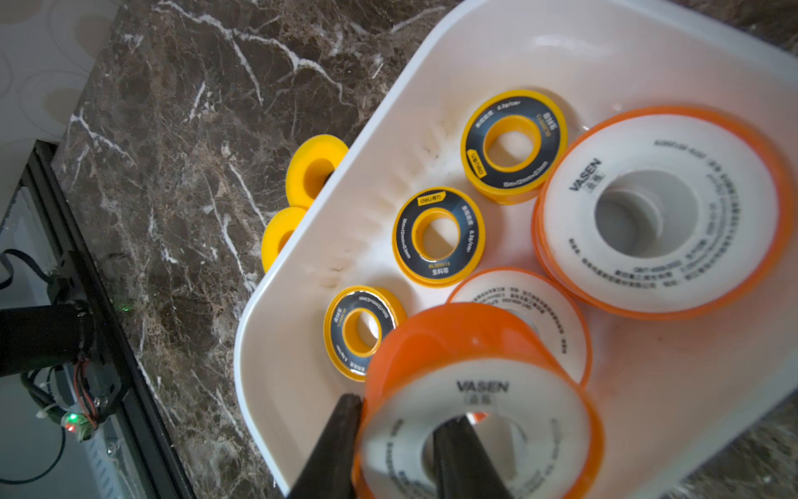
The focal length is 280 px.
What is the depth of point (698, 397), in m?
0.090
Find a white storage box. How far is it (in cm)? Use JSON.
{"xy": [685, 380], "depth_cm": 9.7}
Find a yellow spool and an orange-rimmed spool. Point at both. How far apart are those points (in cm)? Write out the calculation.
Yellow spool: at (317, 158), depth ≈ 19.6 cm
Orange-rimmed spool: at (691, 148), depth ≈ 9.8 cm
Offset across the image ≈ 16.1 cm
Depth offset = 19.6 − 9.8 = 9.8 cm
Distance = √(offset across the image² + depth offset²) = √(16.1² + 9.8²) = 18.8 cm
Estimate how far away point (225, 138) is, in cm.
26.9
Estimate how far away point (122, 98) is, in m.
0.345
